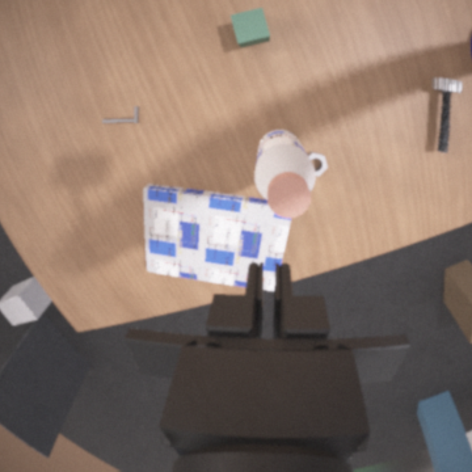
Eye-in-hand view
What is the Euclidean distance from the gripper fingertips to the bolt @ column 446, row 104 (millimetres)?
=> 316 mm
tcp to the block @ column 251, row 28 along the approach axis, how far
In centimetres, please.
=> 20 cm
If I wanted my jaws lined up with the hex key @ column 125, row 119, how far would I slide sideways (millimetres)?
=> 180 mm to the left
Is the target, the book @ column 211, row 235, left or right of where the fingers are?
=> Left
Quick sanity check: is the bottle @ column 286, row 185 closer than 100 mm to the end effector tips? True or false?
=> True
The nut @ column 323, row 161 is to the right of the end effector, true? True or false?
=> True
